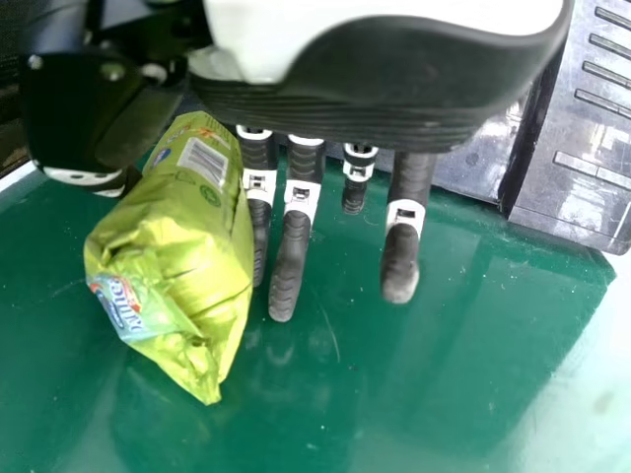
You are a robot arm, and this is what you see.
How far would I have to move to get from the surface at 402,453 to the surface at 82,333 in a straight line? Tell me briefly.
Best guess: 11.5 centimeters.

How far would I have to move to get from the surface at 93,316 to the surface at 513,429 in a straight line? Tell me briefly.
Best guess: 15.7 centimeters.

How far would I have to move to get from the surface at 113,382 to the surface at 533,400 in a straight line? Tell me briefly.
Best guess: 14.9 centimeters.

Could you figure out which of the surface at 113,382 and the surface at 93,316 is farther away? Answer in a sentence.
The surface at 93,316, it's more distant.

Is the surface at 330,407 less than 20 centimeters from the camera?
Yes

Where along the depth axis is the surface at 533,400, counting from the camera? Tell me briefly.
Roughly 11.3 centimeters from the viewpoint.

